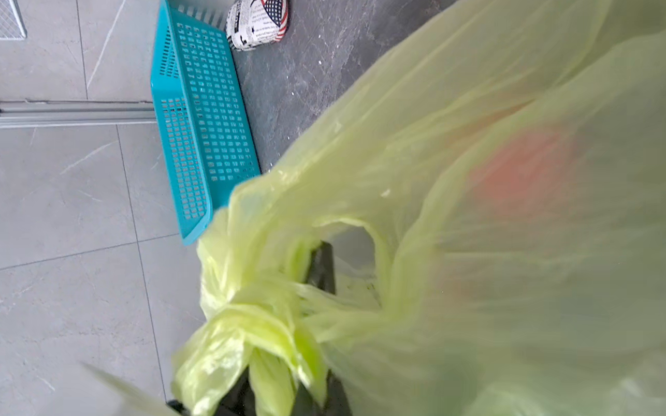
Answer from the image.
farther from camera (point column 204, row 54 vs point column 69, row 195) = point column 69, row 195
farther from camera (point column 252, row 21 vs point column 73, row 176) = point column 73, row 176
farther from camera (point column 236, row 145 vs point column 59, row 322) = point column 59, row 322
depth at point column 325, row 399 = 8 cm
